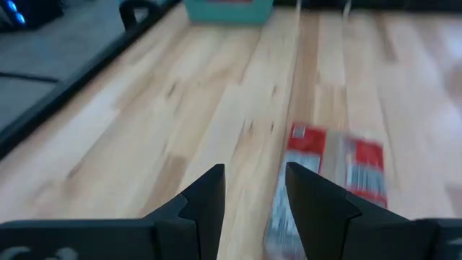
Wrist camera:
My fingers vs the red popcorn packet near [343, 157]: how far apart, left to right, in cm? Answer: 11cm to the right
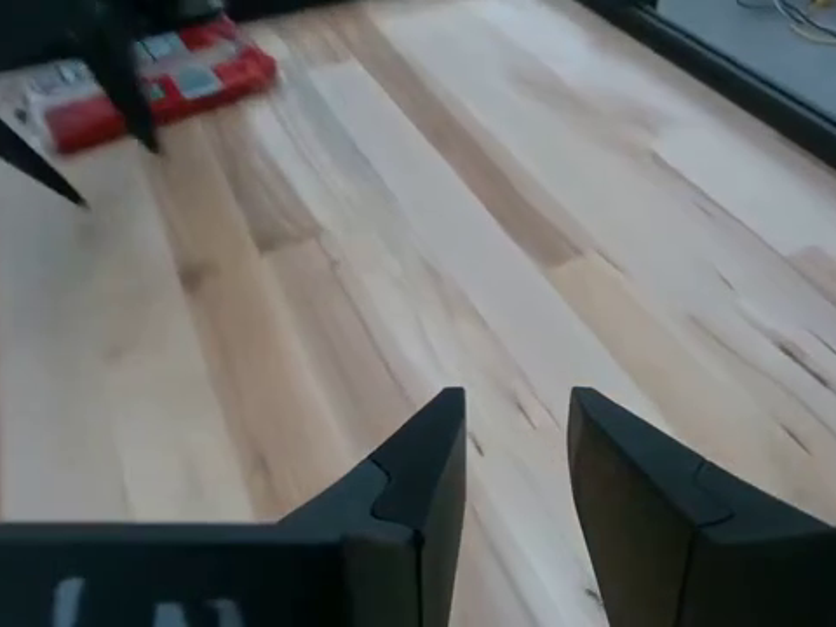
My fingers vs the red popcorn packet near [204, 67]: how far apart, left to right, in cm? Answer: 21cm to the left
